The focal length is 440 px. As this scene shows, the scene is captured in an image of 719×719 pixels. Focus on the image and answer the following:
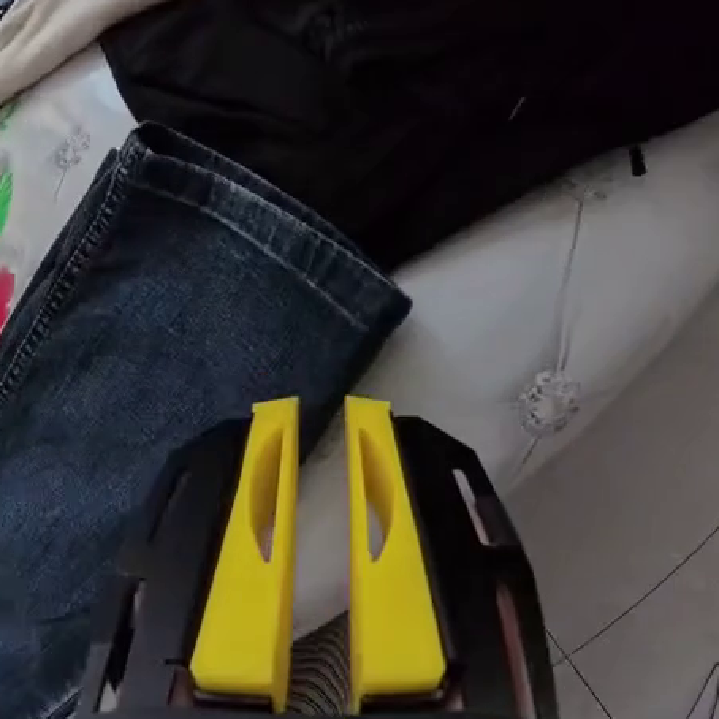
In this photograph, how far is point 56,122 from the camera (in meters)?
0.455

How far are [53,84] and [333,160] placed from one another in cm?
47.7

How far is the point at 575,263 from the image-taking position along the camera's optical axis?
13.07 inches

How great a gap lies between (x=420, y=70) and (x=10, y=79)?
1.895ft

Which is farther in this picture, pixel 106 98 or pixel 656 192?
pixel 106 98

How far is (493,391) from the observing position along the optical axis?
0.333 m

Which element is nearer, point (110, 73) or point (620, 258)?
point (620, 258)

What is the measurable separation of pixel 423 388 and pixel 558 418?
0.368ft

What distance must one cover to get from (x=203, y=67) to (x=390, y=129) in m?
0.218

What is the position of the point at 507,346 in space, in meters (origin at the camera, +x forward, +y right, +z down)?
(0.333, 0.112, -0.012)

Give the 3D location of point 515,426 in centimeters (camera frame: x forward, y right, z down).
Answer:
(33.5, 12.2, 4.9)

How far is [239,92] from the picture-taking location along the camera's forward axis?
1.222ft

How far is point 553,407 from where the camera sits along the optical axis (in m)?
0.336

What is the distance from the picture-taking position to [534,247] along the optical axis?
1.102ft

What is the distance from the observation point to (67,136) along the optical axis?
44.5cm

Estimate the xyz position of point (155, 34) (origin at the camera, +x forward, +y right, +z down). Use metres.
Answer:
(0.417, -0.218, -0.392)

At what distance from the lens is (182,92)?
39.9 centimetres

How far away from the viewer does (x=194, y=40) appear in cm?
39.9

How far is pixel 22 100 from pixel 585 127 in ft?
2.333

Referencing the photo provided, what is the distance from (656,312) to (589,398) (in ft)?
0.296
